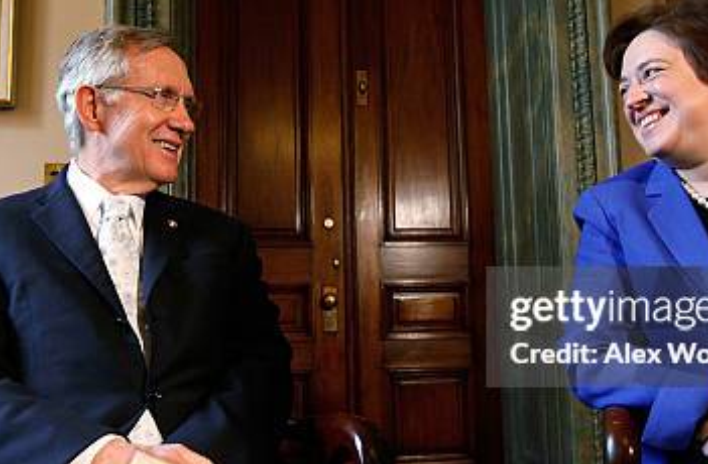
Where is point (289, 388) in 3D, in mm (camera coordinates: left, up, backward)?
(122, -294, -1691)

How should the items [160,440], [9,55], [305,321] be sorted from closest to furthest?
[160,440]
[9,55]
[305,321]

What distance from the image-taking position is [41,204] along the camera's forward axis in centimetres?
167

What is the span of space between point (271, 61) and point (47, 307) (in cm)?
229

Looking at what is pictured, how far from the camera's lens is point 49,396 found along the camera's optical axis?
148 cm

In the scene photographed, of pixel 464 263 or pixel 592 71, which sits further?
pixel 464 263

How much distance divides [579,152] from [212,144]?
1471 millimetres

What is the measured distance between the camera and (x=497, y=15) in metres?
3.58

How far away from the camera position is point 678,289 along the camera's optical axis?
59.4 inches

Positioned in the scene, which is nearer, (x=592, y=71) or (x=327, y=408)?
(x=592, y=71)

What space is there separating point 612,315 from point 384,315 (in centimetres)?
212

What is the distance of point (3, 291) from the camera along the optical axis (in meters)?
1.55

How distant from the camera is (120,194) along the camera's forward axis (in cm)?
171

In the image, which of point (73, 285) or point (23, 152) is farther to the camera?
point (23, 152)

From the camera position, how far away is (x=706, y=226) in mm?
1567

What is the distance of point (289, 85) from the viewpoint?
3646 millimetres

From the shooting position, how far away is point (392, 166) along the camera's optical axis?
3666 millimetres

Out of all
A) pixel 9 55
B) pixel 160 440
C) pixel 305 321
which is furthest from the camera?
pixel 305 321

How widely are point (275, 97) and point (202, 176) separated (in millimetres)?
444

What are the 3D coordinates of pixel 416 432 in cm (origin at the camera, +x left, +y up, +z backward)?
(-25, -80, -359)

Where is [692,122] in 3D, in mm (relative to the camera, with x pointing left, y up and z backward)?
(-616, 200, -1586)

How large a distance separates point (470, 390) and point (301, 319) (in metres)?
0.75

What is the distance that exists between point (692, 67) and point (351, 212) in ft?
6.94
